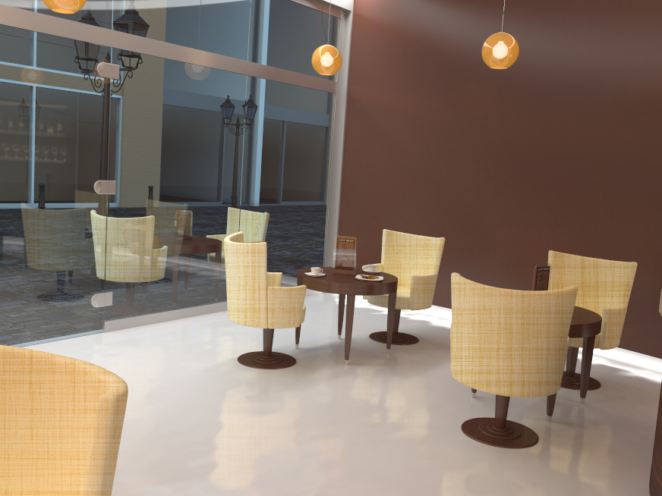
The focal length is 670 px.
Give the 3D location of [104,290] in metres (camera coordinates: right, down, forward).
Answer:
(-2.01, 0.38, 5.98)

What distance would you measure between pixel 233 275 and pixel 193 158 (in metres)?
1.89

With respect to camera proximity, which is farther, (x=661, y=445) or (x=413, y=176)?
(x=413, y=176)

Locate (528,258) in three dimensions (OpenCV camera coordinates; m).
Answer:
(2.04, 0.11, 6.94)

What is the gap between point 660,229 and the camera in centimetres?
596

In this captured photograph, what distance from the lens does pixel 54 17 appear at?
17.3 ft

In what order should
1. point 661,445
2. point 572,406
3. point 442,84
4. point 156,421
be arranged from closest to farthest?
1. point 661,445
2. point 156,421
3. point 572,406
4. point 442,84

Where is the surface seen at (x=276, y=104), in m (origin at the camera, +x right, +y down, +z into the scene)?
(-0.60, -1.60, 7.44)

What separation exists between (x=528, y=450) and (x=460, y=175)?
393cm

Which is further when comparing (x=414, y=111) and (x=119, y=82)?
(x=414, y=111)

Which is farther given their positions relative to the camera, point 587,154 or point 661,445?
point 587,154

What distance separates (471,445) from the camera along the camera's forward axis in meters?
4.06

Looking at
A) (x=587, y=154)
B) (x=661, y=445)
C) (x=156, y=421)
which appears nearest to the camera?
(x=661, y=445)

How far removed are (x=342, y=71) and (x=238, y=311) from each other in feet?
13.7

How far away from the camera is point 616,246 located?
628 cm

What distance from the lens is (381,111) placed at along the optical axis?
26.3ft

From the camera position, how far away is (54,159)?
17.9 feet

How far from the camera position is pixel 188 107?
6.47 metres

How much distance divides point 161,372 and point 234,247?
1.08 meters

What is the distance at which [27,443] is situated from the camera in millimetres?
2054

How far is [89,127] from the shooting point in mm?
5656

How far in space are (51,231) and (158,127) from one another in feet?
4.58

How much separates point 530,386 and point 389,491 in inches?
42.6
